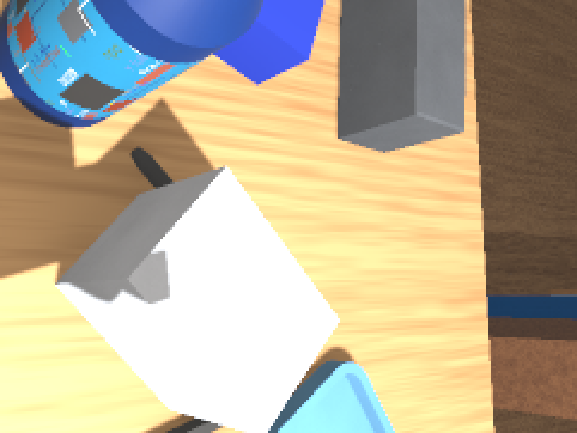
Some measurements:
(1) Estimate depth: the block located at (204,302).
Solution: Maybe 19.6 centimetres.
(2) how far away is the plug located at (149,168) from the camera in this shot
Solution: The depth is 24.9 centimetres.
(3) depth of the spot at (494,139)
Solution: About 230.8 centimetres from the camera.
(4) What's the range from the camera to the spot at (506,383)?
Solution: The camera is 117.6 centimetres from the spot at (506,383).
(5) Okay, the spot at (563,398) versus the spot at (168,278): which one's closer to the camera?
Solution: Should be the spot at (168,278).
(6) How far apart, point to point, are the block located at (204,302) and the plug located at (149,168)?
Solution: approx 8.0 centimetres
